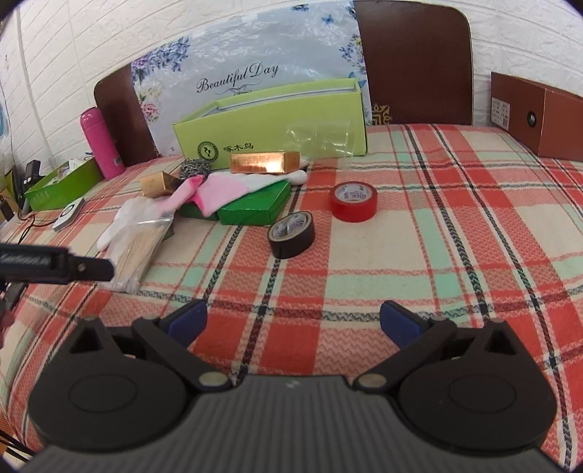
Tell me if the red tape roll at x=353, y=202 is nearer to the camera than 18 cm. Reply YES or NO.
NO
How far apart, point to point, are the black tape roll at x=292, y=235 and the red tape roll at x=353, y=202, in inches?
approximately 2.7 in
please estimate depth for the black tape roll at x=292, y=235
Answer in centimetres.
approximately 21.8 cm
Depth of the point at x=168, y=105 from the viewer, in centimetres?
approximately 49.5 cm
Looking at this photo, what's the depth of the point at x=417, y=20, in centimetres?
approximately 32.1 cm
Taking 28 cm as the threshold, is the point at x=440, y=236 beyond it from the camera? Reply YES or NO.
NO
